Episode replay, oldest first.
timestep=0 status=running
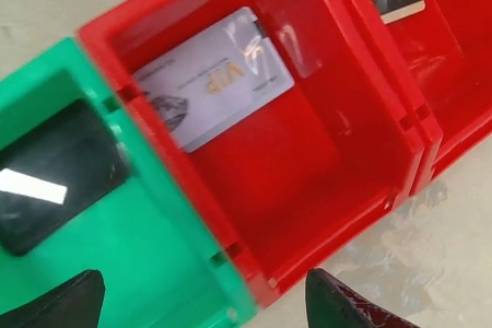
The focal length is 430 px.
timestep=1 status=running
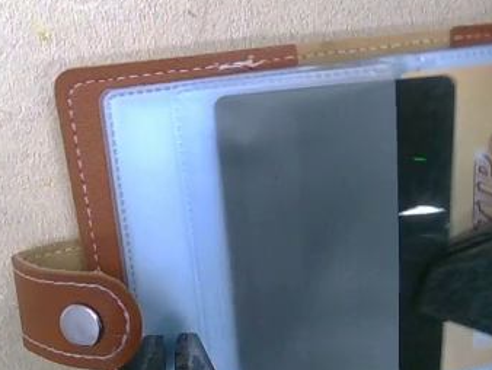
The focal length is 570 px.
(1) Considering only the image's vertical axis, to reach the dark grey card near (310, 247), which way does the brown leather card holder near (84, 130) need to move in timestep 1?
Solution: Down.
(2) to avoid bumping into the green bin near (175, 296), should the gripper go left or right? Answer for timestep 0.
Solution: Right.
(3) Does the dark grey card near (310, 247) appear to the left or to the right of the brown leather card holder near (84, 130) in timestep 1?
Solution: Right.
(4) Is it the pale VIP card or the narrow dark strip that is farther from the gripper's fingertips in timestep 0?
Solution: The narrow dark strip.
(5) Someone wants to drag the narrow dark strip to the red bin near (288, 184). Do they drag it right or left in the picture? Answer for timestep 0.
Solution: Left.
